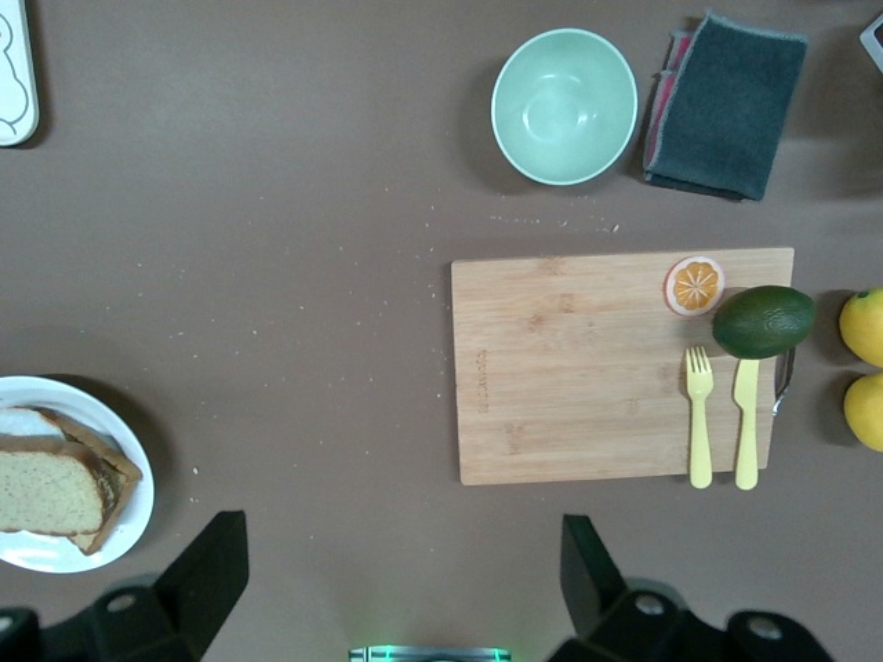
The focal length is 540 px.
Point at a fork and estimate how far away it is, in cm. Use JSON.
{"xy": [700, 379], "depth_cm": 52.3}
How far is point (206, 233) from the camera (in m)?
0.508
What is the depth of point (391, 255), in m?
0.515
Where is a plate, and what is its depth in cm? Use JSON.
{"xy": [37, 552], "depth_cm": 57.6}
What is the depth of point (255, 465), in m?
0.573
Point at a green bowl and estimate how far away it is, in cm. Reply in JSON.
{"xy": [566, 93], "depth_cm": 46.3}
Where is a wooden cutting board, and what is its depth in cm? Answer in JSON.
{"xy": [571, 344], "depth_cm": 52.4}
